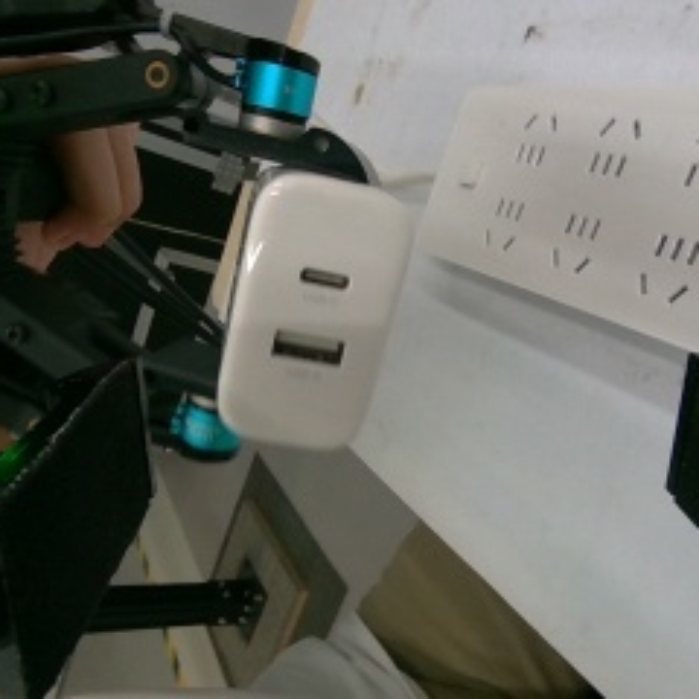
- Along the viewing direction, how far away is the white UGREEN charger, in cm? Round it. Leave out the unit.
= 10
- How long do you think the white UGREEN charger is, in cm? Round it. Leave out the unit.
= 5
- Edge to edge, how wide is the white UGREEN charger, in cm? Round it. Leave out the unit.
= 3
